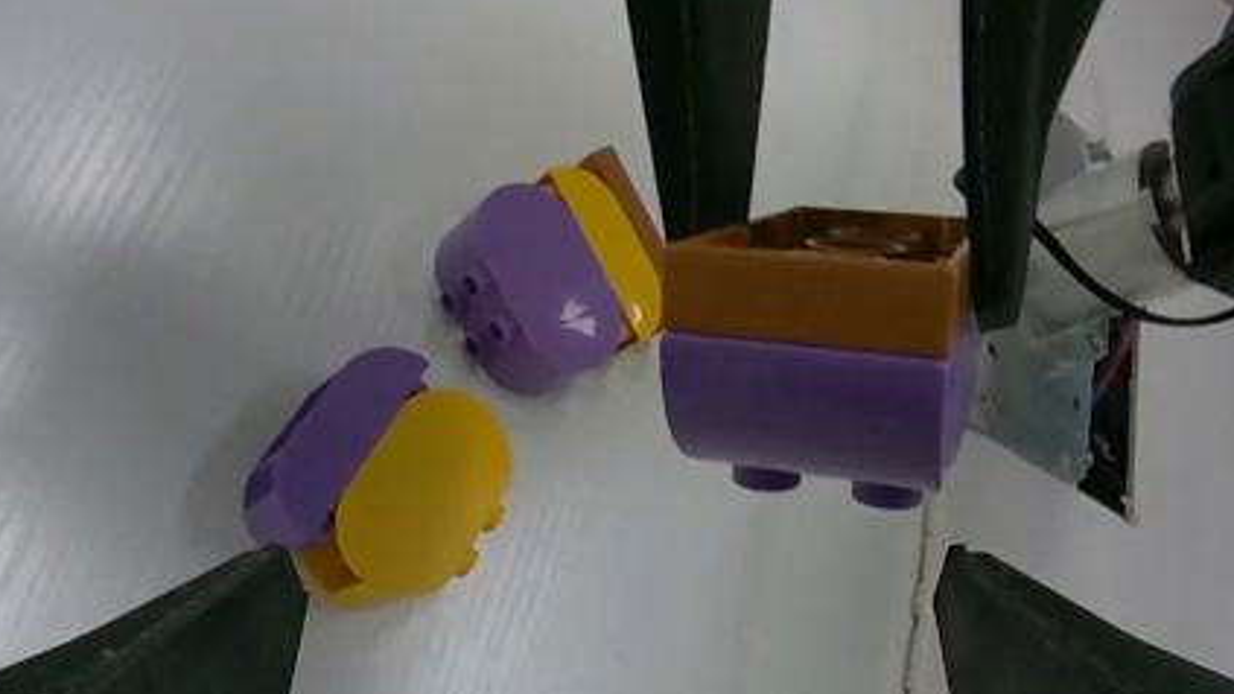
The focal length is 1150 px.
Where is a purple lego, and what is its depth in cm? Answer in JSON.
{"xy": [532, 304], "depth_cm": 34.9}
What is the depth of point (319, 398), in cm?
30.6
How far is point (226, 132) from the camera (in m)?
0.34
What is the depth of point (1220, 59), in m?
0.43
